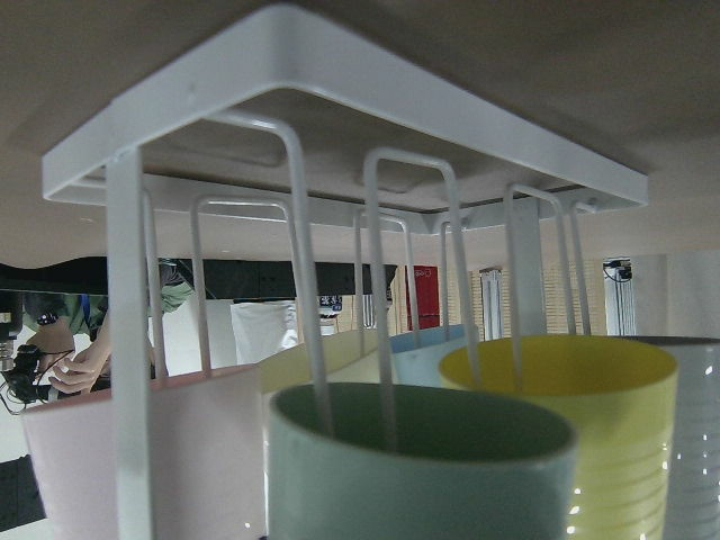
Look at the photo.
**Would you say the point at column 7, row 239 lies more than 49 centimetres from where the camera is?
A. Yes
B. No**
B.

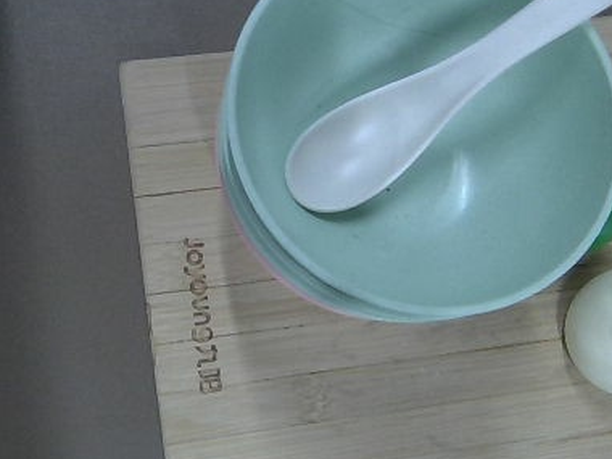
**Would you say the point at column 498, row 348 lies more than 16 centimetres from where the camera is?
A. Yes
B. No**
A.

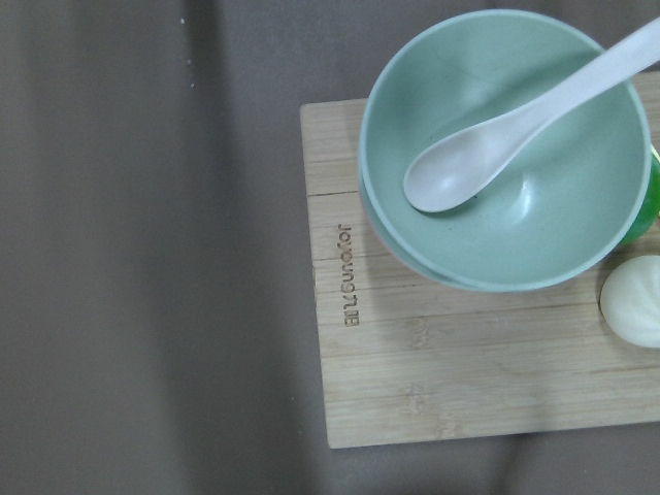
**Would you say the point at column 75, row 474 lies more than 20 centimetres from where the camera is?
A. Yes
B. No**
A.

